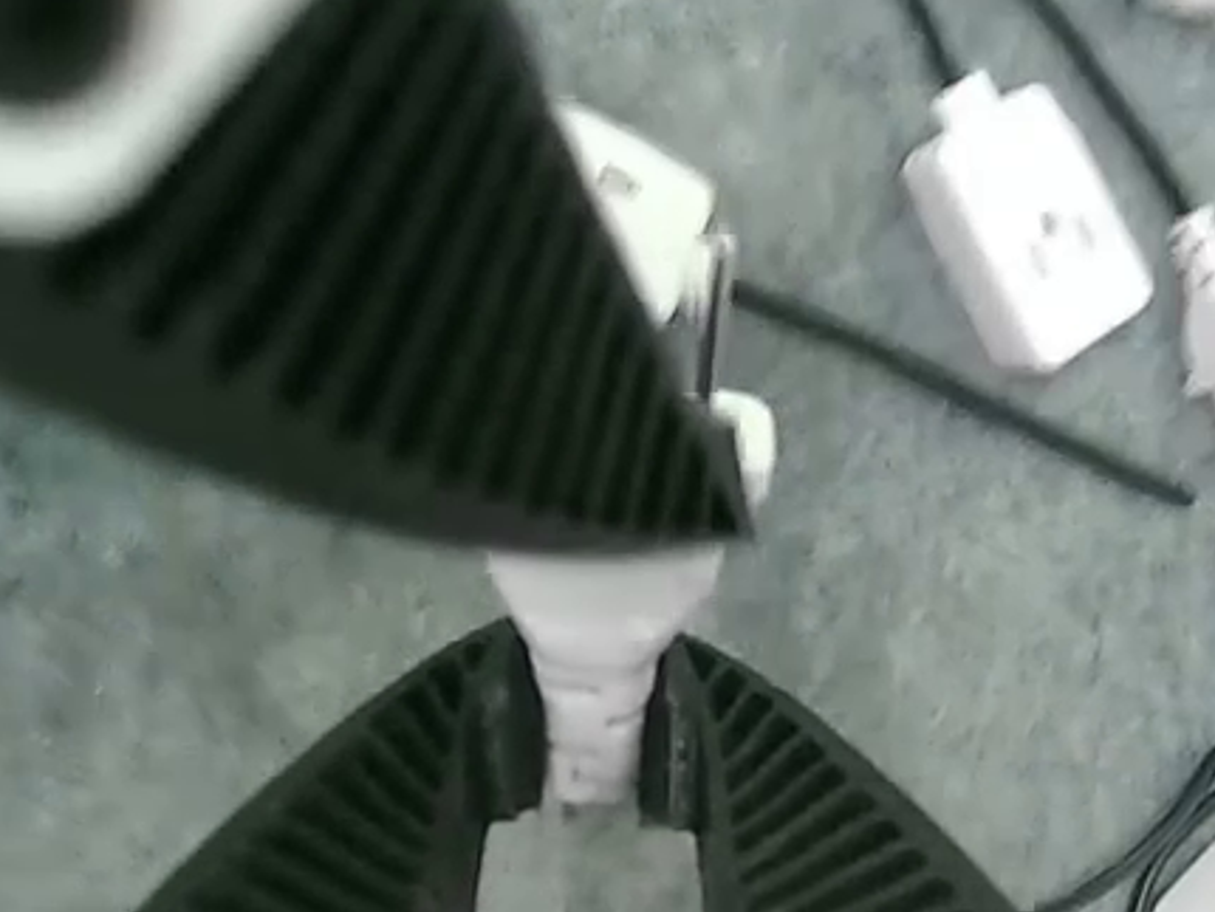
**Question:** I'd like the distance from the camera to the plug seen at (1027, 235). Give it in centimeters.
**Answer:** 25.0 centimetres

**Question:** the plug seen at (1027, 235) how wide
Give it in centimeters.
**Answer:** 3.6 centimetres

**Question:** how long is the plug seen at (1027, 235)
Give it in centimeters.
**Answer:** 5.9 centimetres

